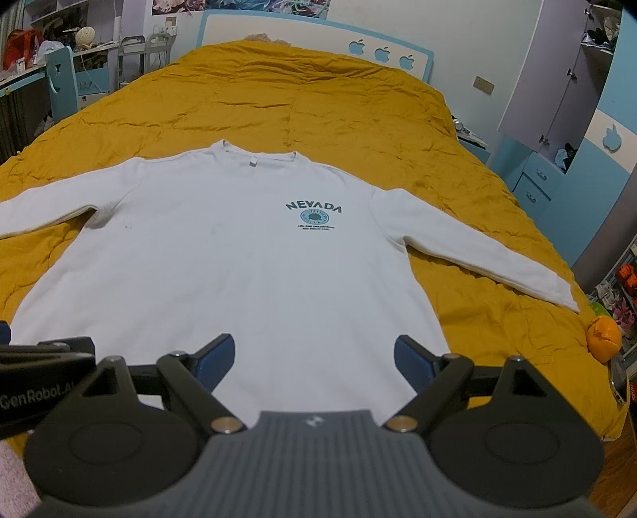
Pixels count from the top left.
depth of the spot at pixel 219,39: 61.2 inches
the headboard at 318,36 camera range: 61.9 inches
the spot at pixel 240,196 z distance from camera: 20.1 inches
measured depth of the mustard quilt at 302,99: 47.1 inches
